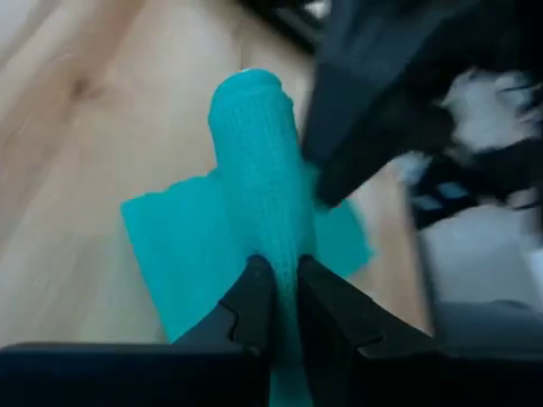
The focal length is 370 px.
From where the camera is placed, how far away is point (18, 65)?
0.612 feet

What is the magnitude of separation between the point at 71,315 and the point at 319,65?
0.14 m

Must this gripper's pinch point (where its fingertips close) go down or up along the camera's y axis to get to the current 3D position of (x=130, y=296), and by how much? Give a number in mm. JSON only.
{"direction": "down", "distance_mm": 25}

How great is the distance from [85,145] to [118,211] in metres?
0.04

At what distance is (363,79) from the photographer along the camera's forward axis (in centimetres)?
12.2

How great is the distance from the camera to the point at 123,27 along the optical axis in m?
0.25

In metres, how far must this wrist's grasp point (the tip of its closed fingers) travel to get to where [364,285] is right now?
0.20

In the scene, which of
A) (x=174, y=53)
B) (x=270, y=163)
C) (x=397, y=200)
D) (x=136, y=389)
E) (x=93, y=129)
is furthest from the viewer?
(x=397, y=200)

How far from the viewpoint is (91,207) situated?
7.03 inches

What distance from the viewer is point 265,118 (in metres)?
0.12

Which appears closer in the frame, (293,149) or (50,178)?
(293,149)

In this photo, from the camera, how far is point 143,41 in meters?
0.26

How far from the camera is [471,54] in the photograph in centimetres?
16.4

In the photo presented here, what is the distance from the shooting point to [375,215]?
1.154ft

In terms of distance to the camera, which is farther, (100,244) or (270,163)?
(100,244)

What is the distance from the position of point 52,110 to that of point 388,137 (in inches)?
6.76

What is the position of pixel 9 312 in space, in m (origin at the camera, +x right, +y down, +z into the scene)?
(-0.104, 0.044, 0.137)

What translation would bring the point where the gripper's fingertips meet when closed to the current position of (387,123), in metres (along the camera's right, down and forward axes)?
(0.049, -0.055, 0.055)

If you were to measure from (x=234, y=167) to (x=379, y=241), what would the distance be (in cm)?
24.9

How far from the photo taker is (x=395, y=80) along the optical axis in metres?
0.12

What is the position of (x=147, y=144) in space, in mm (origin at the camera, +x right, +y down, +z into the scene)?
(-76, -36, 219)

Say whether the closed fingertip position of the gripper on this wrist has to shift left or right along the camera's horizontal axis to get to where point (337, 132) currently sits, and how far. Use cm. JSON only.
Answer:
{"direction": "right", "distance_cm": 2.0}

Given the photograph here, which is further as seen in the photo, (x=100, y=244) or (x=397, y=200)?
(x=397, y=200)

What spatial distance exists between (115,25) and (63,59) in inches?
2.25

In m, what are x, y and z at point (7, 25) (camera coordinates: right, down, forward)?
(-0.147, -0.100, 0.193)

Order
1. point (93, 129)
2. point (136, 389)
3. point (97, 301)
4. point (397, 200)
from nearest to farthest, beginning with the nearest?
point (136, 389) → point (97, 301) → point (93, 129) → point (397, 200)

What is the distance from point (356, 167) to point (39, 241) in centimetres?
14.4
